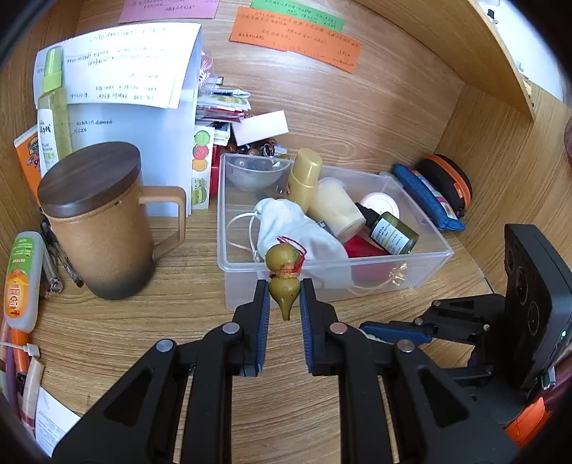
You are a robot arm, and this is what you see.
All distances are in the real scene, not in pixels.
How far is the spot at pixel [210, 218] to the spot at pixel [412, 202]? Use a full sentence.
A straight line from the spot at pixel [210, 218] to the spot at pixel [412, 202] would be 27.3 centimetres long.
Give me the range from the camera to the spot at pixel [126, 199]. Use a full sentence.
From the lens, the spot at pixel [126, 199] is about 11.3 centimetres away.
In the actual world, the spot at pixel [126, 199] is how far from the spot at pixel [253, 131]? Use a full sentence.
The vector from the spot at pixel [126, 199] to the spot at pixel [253, 131] has a length of 19.6 centimetres.
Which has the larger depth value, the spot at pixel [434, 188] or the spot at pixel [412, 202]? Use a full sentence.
Of the spot at pixel [434, 188] and the spot at pixel [412, 202], the more remote from the camera is the spot at pixel [434, 188].
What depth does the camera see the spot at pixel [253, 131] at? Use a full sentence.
From where the picture was taken, the spot at pixel [253, 131] is about 26.4 centimetres away.
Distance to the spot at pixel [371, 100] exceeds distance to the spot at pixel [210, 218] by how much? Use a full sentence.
Relative to the spot at pixel [210, 218], the spot at pixel [371, 100] is further back by 7.8 centimetres.
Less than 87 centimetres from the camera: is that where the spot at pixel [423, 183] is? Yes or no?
Yes.
